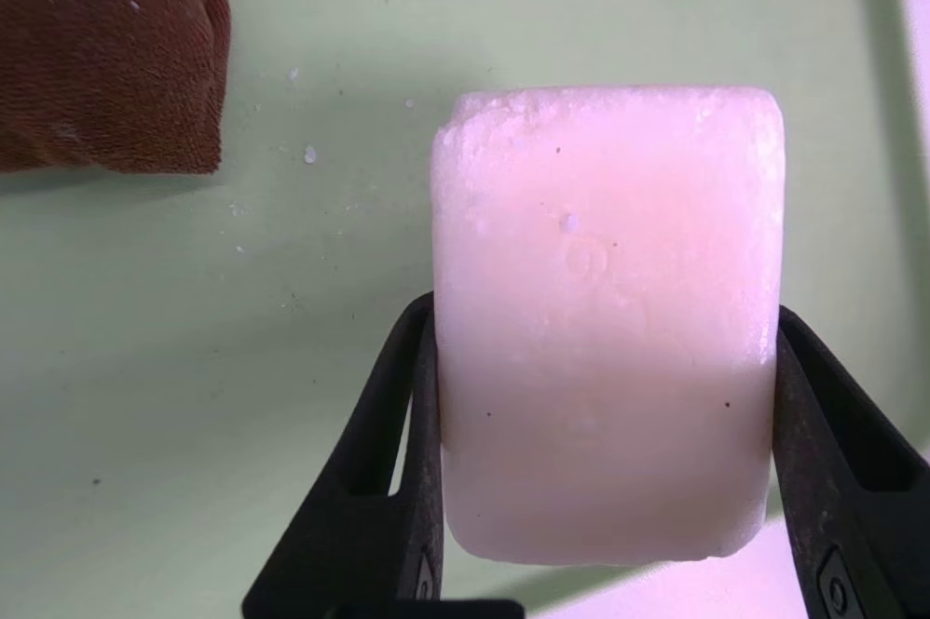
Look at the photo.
Question: Which horizontal direction in the frame leads the dark brown towel seen at (89, 68) to the soap bar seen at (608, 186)?
Answer: Right.

Question: To bring the tray seen at (181, 302) to the soap bar, should the robot move it toward the left or the right side of the image?
Answer: Right.

Question: Does the soap bar have a width below 10 centimeters? Reply YES or NO.
Answer: YES.

Question: What depth direction, closer to the camera or farther from it, takes the soap bar to the tray seen at (181, 302)?
Answer: Farther.

Question: Relative to the dark brown towel seen at (89, 68), is the tray seen at (181, 302) up or down in the image?
Answer: Down.

